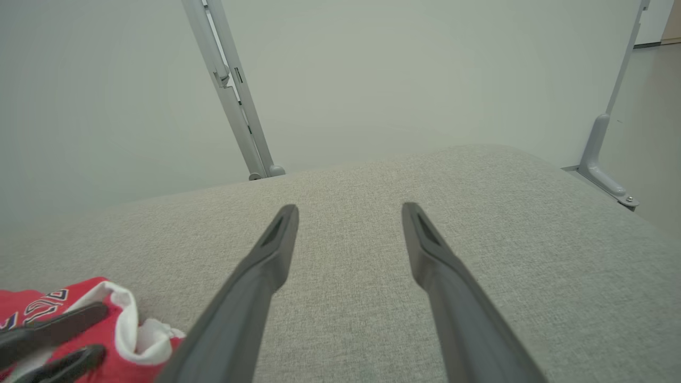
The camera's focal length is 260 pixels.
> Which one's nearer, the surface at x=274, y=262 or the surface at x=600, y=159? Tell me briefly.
Closer: the surface at x=274, y=262
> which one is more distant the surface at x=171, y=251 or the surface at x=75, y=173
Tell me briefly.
The more distant is the surface at x=75, y=173.
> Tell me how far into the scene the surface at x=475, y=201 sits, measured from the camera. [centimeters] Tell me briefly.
Depth: 27.9 cm.
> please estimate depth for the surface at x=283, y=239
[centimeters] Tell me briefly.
It's roughly 9.0 cm from the lens.
